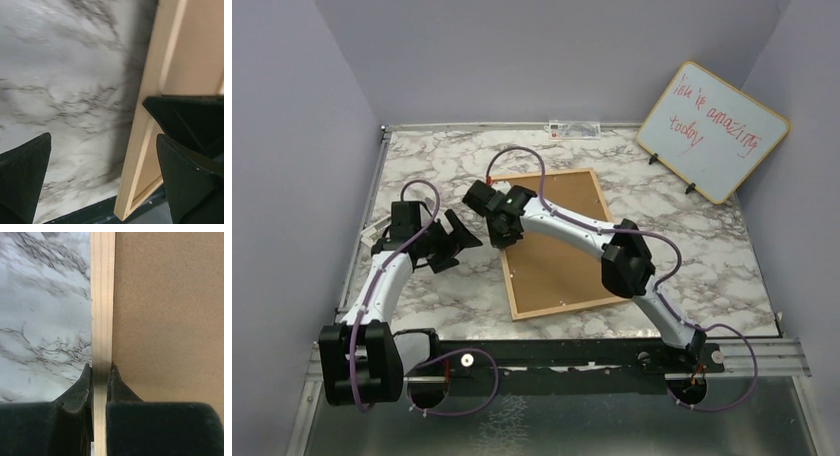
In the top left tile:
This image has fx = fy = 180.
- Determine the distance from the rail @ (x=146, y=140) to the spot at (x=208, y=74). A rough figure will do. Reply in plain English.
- 23 cm
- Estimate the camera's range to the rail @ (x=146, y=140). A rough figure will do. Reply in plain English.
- I'd estimate 23 cm.
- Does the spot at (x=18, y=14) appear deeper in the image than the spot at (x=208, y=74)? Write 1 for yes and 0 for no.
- 0
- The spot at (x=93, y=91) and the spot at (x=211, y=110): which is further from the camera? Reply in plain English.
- The spot at (x=93, y=91) is further.
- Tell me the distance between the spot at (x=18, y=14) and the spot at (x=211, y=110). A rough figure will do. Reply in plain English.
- About 18 cm, straight-line.
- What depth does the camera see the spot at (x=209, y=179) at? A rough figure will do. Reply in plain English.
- The camera is 7 cm from the spot at (x=209, y=179).
